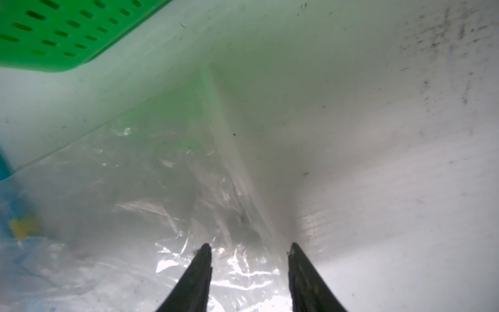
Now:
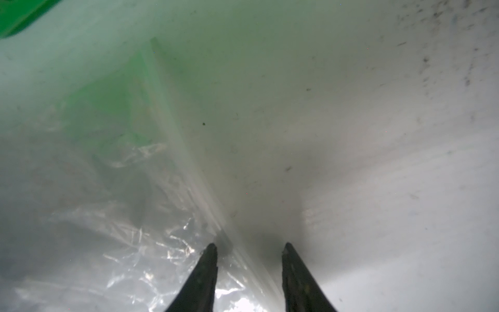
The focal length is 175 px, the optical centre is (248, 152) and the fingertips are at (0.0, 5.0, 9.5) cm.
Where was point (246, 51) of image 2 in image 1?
[272, 75]
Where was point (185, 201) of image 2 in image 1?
[229, 200]
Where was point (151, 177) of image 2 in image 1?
[200, 176]
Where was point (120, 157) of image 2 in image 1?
[176, 159]
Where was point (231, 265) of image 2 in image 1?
[261, 257]
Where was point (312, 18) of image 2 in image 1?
[327, 48]
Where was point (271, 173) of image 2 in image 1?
[293, 177]
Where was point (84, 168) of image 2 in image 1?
[145, 167]
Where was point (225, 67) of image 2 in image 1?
[255, 87]
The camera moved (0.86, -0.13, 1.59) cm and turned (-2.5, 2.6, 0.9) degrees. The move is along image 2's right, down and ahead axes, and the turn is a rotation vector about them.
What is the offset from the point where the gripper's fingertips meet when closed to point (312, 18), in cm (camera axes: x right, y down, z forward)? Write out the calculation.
In image 1: (327, 48)
Lens distortion: small
Without the rotation = (327, 48) rotated by (2.5, -2.6, -0.9) degrees = (318, 38)
Shift in y = 38 - 18 = 20 px
Pixels from centre = 38 - 152 = -114 px
Depth = (focal length × move down - pixels from centre × move ahead) / shift = (175 × (-0.13) - (-114) × 1.59) / 20 = (-22.75 - (-181.26)) / 20 = 158.51 / 20 = 7.9 cm
Right of the camera ≈ 2.9 cm
Down from the camera ≈ -5.7 cm
From the fingertips = (right, down, depth) - fingertips = (2.9, -5.7, 7.9) - (0.0, 5.0, 9.5) = (2.9, -10.7, -1.6) cm
If I closed now, would that point be between the fingertips? no
